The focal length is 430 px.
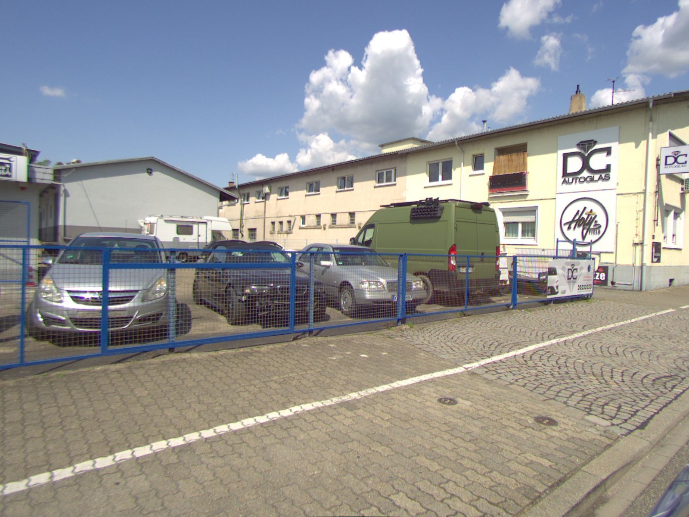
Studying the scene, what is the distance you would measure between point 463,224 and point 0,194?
39.2 ft

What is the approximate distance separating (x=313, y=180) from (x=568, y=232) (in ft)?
67.9

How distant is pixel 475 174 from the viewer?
2258 cm

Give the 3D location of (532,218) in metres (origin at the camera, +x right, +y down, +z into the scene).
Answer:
(9.11, -1.84, 20.36)

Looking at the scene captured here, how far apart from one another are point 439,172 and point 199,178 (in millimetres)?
19172

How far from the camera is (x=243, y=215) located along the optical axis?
44294mm

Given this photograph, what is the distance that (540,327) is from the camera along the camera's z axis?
777 centimetres

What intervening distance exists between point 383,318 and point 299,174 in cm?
2919

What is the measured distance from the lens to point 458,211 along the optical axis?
10.2 metres

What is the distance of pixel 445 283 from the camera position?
10.2m

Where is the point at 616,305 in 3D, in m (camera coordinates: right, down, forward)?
(7.44, 1.23, 11.51)

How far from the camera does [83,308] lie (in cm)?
533

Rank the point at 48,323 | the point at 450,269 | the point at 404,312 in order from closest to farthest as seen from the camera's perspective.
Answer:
1. the point at 48,323
2. the point at 404,312
3. the point at 450,269

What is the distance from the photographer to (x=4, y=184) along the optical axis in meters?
11.5

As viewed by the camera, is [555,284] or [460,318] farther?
[555,284]

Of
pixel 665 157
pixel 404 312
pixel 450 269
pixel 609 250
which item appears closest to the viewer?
pixel 404 312

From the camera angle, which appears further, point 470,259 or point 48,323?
point 470,259

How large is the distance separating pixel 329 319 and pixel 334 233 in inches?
960

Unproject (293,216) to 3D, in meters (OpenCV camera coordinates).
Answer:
(-4.29, -3.44, 36.57)

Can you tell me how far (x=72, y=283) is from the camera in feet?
18.0

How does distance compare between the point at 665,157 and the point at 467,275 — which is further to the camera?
the point at 665,157

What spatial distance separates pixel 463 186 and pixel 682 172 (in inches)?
381

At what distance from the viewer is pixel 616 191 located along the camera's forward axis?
17.3 metres
